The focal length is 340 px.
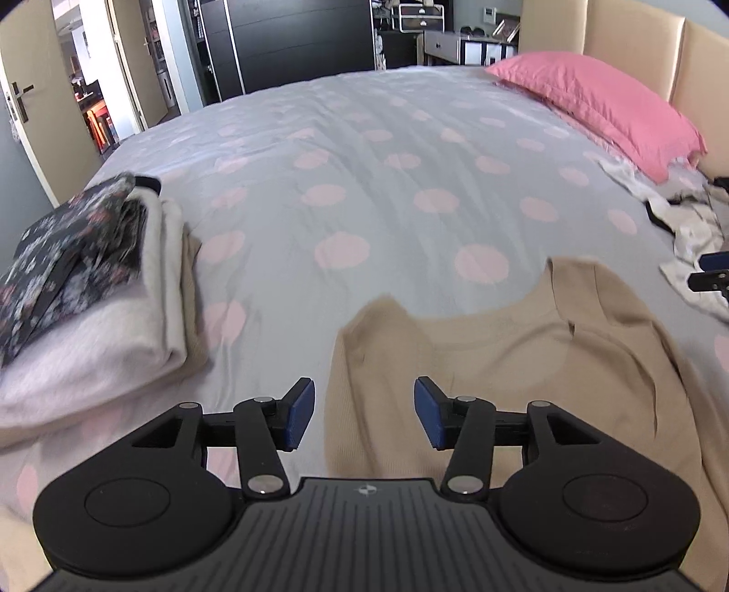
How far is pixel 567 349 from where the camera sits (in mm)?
303

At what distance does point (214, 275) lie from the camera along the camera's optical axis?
0.413 meters

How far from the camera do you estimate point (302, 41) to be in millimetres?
1657

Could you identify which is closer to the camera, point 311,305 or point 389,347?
point 389,347

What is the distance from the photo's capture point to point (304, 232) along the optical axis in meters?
0.457

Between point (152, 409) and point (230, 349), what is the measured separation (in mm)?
110

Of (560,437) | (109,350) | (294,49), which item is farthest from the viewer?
(294,49)

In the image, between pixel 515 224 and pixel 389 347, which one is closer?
pixel 389 347

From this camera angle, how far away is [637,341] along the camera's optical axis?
0.910 ft

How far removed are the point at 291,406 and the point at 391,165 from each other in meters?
0.550

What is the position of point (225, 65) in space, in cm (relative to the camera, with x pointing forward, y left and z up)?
(163.7, 90.5, 151.2)

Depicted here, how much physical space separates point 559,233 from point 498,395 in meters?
0.291

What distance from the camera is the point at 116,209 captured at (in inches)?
9.77

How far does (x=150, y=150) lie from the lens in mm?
824

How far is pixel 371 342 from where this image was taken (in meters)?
0.314

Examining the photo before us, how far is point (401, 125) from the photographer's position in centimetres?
71.1

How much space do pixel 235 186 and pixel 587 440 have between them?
0.634 meters

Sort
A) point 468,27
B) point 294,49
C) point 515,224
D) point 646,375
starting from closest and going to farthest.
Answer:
point 646,375
point 515,224
point 468,27
point 294,49

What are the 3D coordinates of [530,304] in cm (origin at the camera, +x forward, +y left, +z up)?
(35.0, -18.2, -0.2)

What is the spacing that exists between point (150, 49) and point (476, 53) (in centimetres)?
336.5

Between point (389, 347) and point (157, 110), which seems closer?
point (389, 347)

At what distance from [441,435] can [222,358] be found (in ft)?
0.947

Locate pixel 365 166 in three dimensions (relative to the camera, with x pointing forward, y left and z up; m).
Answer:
(0.575, 0.004, 0.243)
